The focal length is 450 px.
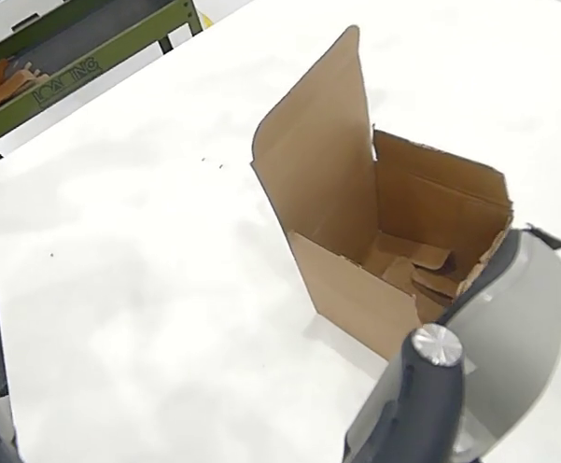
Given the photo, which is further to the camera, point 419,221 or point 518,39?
point 518,39

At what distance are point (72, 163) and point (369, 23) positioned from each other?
355 mm

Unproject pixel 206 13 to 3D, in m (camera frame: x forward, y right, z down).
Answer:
(1.722, -0.305, -0.873)

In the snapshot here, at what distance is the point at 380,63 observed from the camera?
44.1cm

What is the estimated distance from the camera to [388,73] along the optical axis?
17.04 inches

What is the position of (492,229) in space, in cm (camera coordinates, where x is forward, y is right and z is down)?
(26.0, 11.3, -0.1)

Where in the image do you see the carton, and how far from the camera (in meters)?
(371, 223), 0.311 meters

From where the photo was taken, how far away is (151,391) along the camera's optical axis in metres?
0.315

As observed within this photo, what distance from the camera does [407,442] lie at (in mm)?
68

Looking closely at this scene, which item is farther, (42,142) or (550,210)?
(42,142)

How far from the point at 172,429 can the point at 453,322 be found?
0.268 meters

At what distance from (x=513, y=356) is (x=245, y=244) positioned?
293 mm

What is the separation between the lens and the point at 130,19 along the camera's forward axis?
38.72 inches

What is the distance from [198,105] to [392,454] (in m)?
0.447

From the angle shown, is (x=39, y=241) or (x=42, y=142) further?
(x=42, y=142)

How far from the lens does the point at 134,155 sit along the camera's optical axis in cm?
44.9

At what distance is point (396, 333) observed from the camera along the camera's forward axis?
9.71 inches

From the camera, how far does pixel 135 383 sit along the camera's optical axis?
0.321 m
